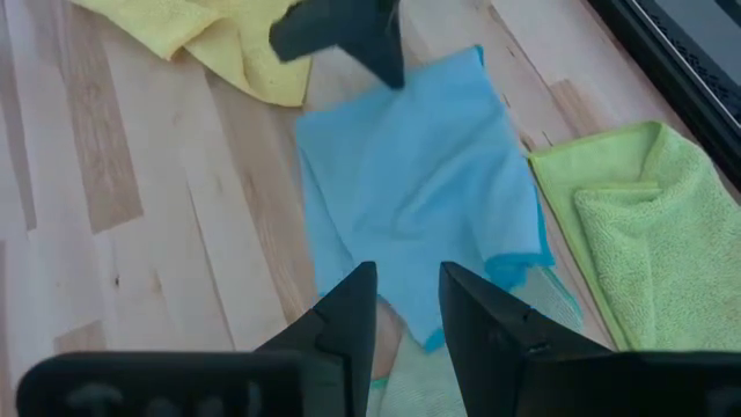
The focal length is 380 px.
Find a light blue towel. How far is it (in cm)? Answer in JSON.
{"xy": [420, 197], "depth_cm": 30.8}
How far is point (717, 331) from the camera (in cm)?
28.5
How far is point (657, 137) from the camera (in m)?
0.334
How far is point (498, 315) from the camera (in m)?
0.071
